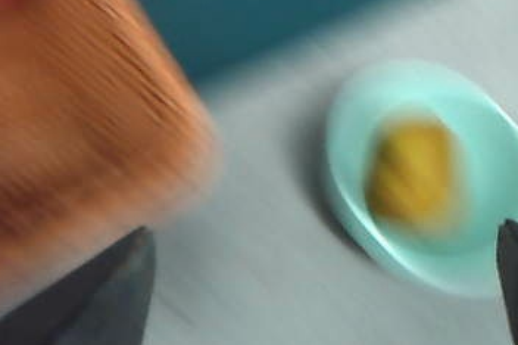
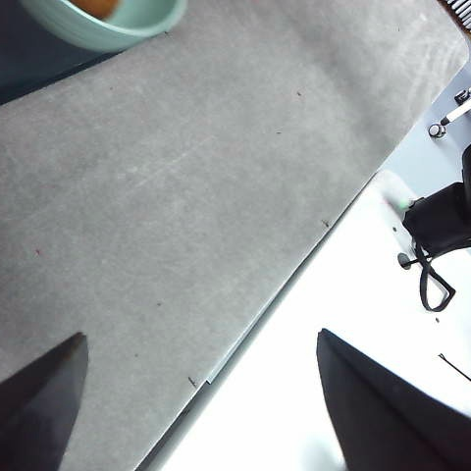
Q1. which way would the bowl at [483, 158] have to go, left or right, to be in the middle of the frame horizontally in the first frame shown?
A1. left

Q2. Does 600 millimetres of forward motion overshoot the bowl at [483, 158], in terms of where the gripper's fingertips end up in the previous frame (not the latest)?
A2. Yes

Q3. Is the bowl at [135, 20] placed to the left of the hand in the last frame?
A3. Yes

